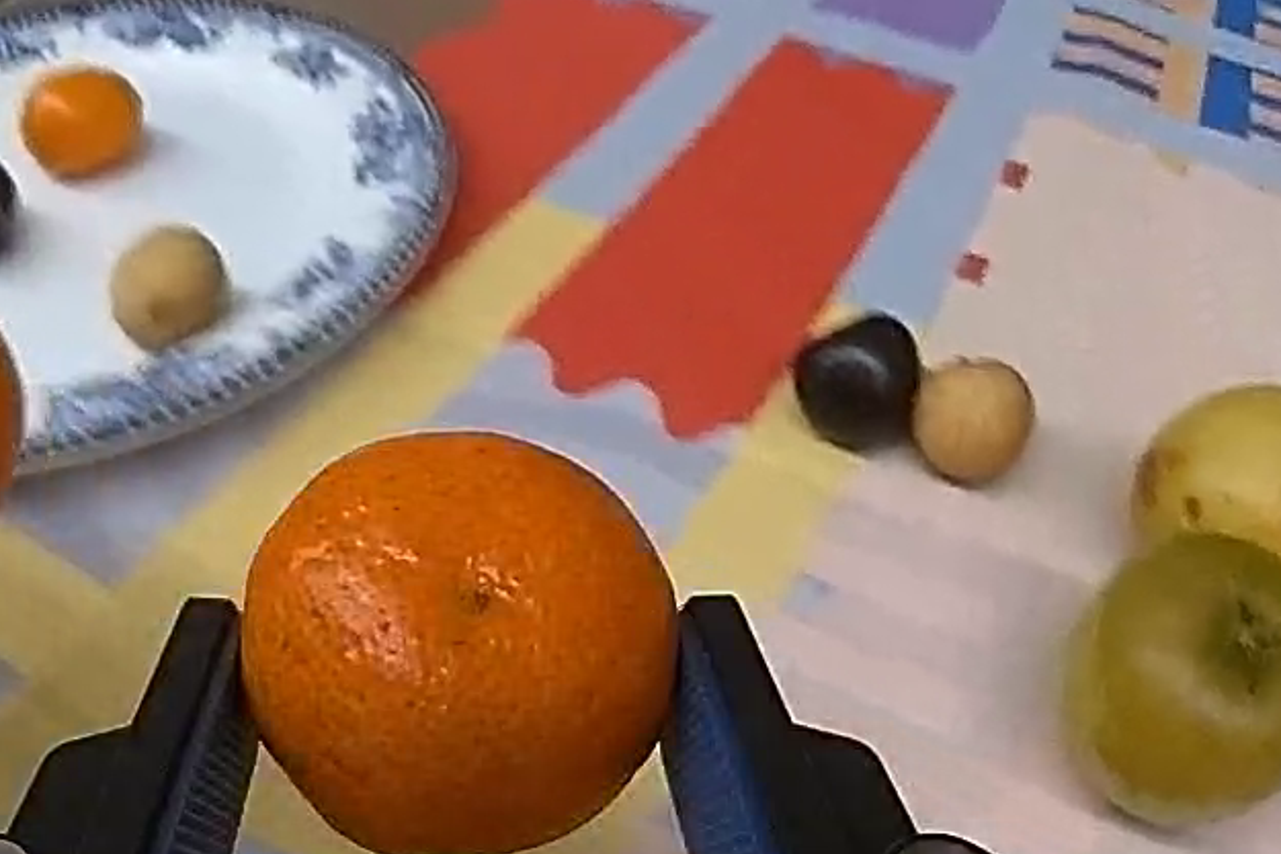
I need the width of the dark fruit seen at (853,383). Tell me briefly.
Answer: Something like 27 millimetres.
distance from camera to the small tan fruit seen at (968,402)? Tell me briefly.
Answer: Close to 241 millimetres.
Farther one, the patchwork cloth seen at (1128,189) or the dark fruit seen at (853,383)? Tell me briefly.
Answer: The patchwork cloth is the more distant one.
